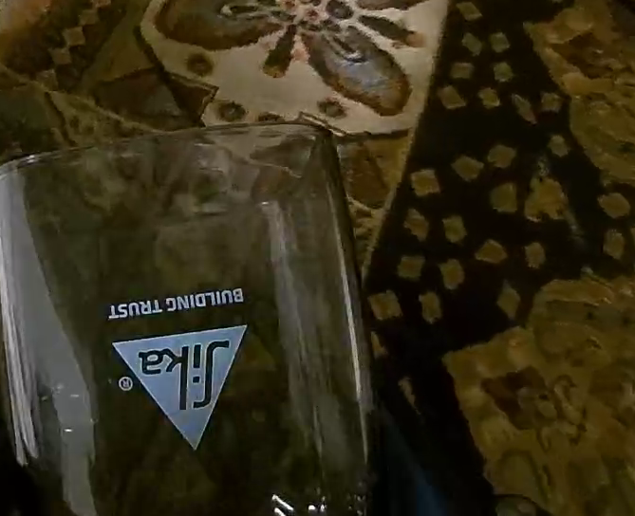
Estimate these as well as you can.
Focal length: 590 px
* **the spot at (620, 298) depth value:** 20.1 cm.
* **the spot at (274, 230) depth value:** 9.2 cm.
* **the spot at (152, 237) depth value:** 8.7 cm.
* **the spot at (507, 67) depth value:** 21.5 cm.
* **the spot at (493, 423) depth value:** 18.3 cm.
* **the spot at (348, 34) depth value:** 20.3 cm.
